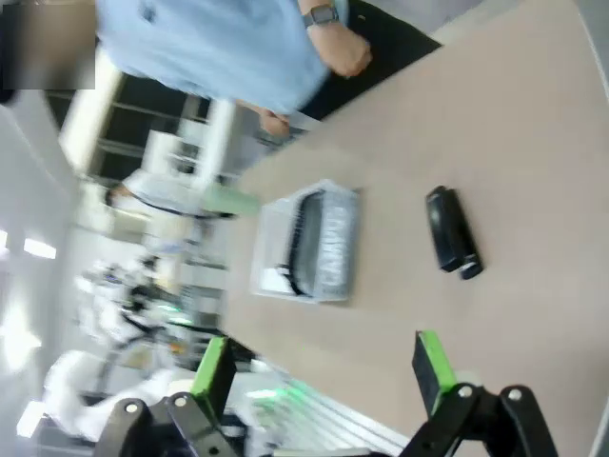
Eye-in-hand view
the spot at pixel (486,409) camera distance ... 10.0 cm
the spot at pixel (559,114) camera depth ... 29.5 cm
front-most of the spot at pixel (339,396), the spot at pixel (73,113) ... the spot at pixel (339,396)
